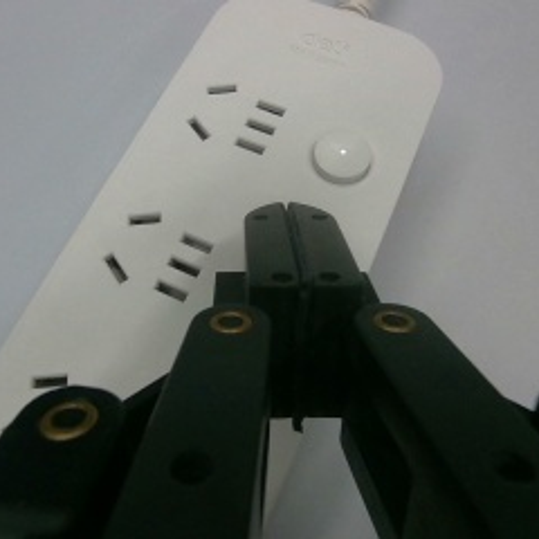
Using the wrist camera's axes, express the position of the round button at pixel (342, 156) relative to the power strip at pixel (286, 122) as left/right, up/down and forward/back distances.
Answer: right by 0.6 in, down by 0.4 in and back by 0.2 in
For grasp planning: is the width of the round button more than 1.4 in?
Answer: no
